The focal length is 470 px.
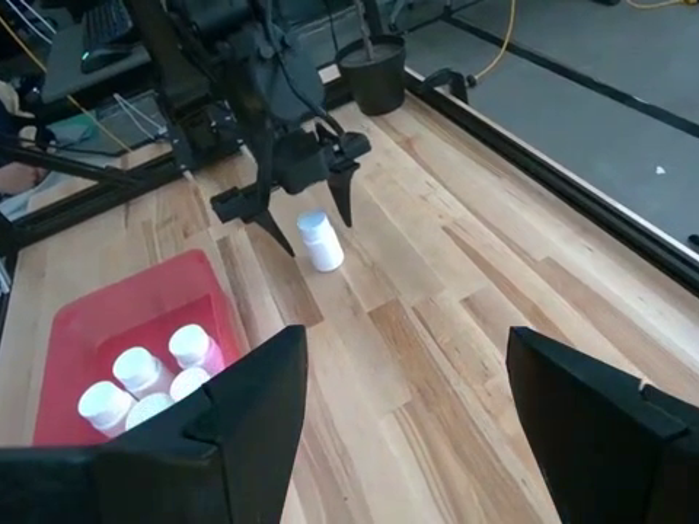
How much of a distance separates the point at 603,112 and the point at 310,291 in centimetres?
201.3

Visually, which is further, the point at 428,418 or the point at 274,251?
the point at 274,251

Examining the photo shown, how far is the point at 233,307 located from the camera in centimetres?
58.3

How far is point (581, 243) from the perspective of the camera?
19.93 inches

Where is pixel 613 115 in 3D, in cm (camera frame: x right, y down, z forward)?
(116.4, -64.5, 201.5)

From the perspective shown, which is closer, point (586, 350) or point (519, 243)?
point (586, 350)

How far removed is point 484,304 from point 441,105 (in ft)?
1.367

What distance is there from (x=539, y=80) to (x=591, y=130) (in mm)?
525

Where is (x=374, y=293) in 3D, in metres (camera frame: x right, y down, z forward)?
(0.030, 0.036, 0.538)

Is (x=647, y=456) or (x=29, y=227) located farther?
(x=29, y=227)

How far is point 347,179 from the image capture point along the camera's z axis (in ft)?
1.724

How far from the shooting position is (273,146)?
461 mm

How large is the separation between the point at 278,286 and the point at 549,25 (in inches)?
115.05

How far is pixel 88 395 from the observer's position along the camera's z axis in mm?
445

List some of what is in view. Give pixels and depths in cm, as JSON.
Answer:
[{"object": "bottle", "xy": [319, 242], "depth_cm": 54.9}]

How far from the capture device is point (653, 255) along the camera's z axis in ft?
1.518

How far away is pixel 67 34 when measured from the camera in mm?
1422

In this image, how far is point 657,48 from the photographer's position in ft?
7.507
